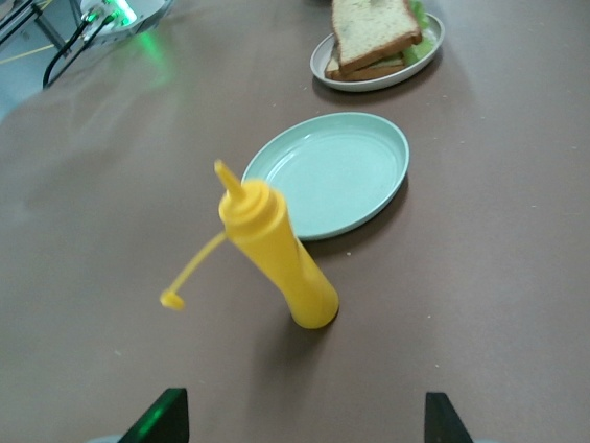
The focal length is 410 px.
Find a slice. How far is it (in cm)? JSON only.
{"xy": [374, 30], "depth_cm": 57.6}
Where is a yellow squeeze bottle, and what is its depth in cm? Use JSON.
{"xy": [252, 209], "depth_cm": 25.5}
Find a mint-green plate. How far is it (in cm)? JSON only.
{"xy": [337, 166], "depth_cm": 47.8}
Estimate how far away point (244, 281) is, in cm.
41.8
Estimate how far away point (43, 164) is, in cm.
69.9
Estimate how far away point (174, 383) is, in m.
0.366
